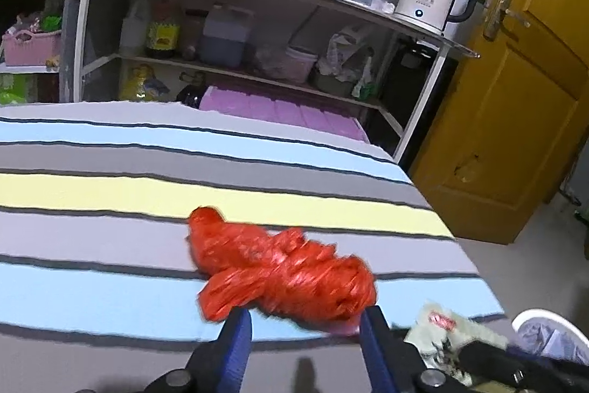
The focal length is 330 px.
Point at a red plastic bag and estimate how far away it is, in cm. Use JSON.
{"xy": [298, 278], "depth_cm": 17.5}
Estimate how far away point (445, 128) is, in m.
1.022
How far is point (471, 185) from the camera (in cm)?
120.6
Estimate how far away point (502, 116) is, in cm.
101.5
